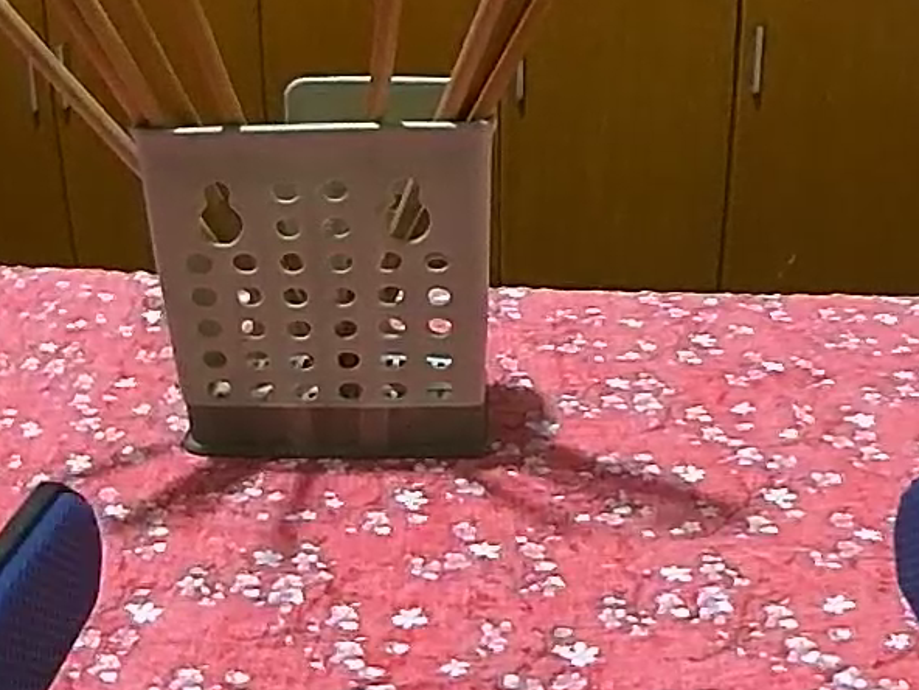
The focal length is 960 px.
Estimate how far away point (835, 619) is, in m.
0.292
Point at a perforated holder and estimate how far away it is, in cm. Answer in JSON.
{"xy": [325, 261], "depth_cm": 35.3}
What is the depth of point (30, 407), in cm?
40.6
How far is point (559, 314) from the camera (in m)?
0.510
